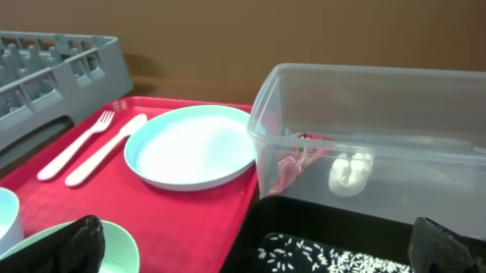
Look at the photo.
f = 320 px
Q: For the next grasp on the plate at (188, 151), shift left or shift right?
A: left
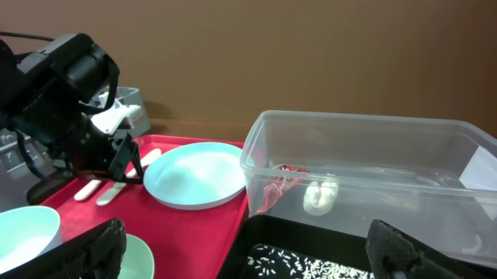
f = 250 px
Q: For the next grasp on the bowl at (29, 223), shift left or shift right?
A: left
